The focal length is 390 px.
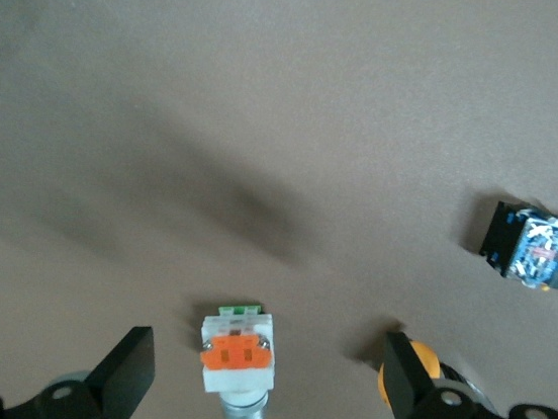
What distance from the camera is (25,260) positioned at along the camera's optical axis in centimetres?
21.4

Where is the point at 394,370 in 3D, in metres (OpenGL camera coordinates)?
(0.040, -0.056, -0.134)

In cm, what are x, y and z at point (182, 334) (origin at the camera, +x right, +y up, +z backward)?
(-5.6, -7.2, -22.9)

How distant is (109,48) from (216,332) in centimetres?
14.5

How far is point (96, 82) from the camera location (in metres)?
0.186

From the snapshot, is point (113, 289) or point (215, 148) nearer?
point (215, 148)

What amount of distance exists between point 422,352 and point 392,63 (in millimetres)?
149

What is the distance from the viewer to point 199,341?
0.756ft

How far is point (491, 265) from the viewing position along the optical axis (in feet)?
0.657

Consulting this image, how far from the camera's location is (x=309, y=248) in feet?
0.694

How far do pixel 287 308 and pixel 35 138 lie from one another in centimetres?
15.6

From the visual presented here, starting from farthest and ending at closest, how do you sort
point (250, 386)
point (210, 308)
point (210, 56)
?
point (210, 308)
point (250, 386)
point (210, 56)

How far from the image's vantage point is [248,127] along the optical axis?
191 millimetres

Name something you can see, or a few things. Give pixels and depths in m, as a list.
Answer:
- orange-faced button [237,355]: 0.198 m

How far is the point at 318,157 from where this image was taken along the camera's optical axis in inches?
7.70

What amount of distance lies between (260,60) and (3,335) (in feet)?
0.689

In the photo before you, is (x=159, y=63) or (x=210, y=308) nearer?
(x=159, y=63)

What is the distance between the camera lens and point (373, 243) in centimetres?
21.0
